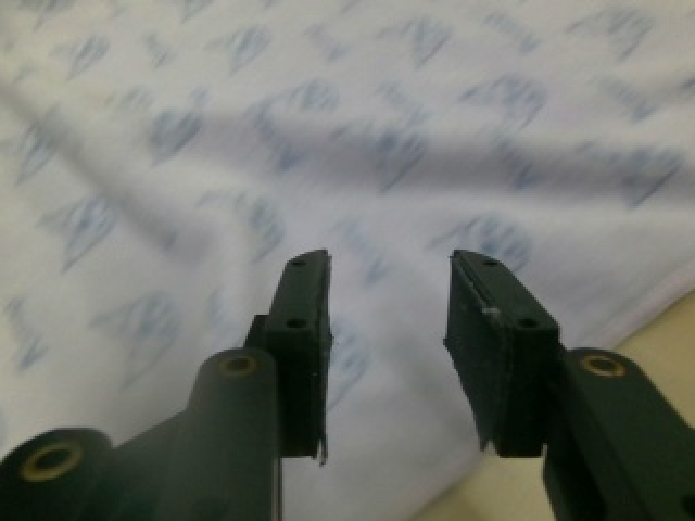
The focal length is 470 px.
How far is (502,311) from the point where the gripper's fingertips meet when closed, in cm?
3.9

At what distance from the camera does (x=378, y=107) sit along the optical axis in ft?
0.66

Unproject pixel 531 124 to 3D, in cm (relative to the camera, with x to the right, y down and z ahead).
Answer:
(7.3, -5.4, 18.7)

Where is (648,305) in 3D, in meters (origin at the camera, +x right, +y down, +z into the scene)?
(0.097, 0.014, 0.151)

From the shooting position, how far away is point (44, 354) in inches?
6.79

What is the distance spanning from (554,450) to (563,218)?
0.12 metres

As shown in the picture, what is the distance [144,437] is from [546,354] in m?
0.06

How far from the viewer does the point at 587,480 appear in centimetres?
6.2

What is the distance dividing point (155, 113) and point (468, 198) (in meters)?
0.15

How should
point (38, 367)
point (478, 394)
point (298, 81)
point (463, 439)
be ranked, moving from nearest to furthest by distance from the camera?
point (478, 394)
point (463, 439)
point (38, 367)
point (298, 81)

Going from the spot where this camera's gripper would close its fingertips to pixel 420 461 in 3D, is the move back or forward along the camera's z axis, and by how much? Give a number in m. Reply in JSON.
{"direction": "forward", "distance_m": 0.025}

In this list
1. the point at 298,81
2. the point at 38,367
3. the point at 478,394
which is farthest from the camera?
the point at 298,81

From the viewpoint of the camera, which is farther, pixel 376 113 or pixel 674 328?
pixel 376 113

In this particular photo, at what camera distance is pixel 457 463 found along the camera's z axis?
137 mm

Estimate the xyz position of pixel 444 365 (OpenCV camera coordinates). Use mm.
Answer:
(31, 34, 151)

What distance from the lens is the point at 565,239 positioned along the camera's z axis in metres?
0.16

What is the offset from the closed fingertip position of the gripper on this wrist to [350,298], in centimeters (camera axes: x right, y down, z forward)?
(-0.8, 0.7, 5.4)

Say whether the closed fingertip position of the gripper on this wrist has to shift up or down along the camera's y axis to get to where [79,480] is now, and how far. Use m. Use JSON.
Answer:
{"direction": "down", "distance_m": 0.018}

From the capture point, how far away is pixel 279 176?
7.78 inches

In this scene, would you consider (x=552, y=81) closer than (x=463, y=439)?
No

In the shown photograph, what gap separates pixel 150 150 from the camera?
0.689 feet

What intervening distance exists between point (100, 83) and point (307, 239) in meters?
0.15

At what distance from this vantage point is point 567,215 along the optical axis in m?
0.17

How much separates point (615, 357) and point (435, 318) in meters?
0.09

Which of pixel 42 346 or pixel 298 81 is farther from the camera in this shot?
pixel 298 81

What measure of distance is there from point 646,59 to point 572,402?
0.20 metres

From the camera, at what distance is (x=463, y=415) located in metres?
0.14
